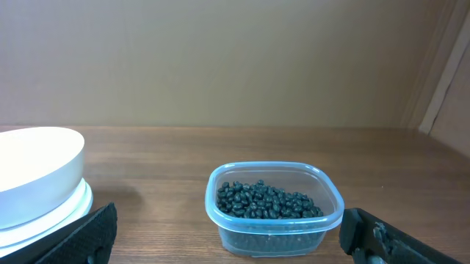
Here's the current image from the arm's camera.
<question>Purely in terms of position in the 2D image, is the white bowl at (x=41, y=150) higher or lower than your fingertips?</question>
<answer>higher</answer>
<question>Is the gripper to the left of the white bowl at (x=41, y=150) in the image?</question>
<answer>no</answer>
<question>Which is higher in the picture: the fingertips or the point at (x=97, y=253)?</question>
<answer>the fingertips</answer>
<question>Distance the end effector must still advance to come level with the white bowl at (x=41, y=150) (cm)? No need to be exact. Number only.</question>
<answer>24</answer>
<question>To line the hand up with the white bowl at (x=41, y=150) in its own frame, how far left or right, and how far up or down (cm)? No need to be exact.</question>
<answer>left: 30 / down: 11</answer>
